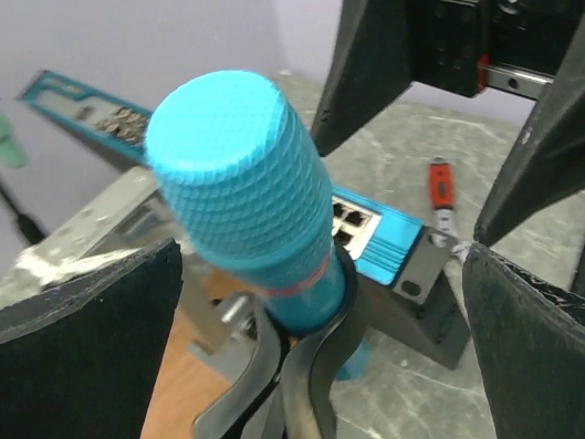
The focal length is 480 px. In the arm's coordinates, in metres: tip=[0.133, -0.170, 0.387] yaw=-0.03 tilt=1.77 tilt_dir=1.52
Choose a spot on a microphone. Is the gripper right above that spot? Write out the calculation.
Microphone: at (244, 191)
Spot straight below the gripper: (322, 250)
Offset right in the image: about -0.012 m
Offset up in the image: about -0.017 m (measured in the arm's xy plane; from this camera angle, the point appears above the landing spot)
Image right, in the arm's axes = (cos(yaw), sin(yaw)) = (cos(-0.03), sin(-0.03)) = (1.000, -0.030)
Image up, in the arm's axes = (-sin(yaw), cos(yaw)) = (0.030, 1.000)
Move = offset right * image right + offset up * image up = -0.012 * (1.000, -0.030) + (-0.017) * (0.030, 1.000) = (-0.013, -0.017) m
Goal = tip + move = (0.133, -0.170) + (-0.013, -0.017) = (0.120, -0.187) m
Distance to move = sqrt((-0.013)^2 + (-0.017)^2) = 0.021 m
Lined up (within 0.02 m)? 0.021 >= 0.02, so no
